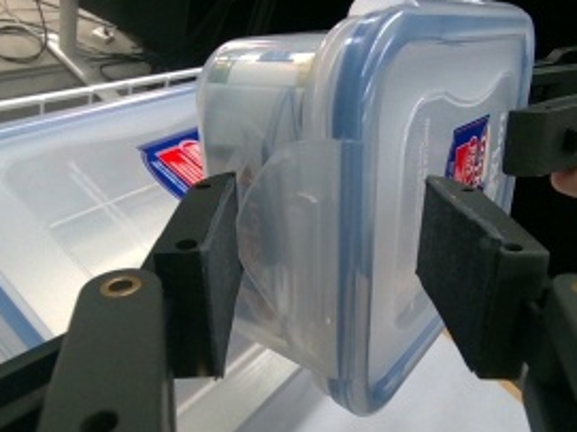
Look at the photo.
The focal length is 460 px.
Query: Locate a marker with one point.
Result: can't see any marker
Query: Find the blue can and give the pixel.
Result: blue can not found
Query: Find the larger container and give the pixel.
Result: (30, 222)
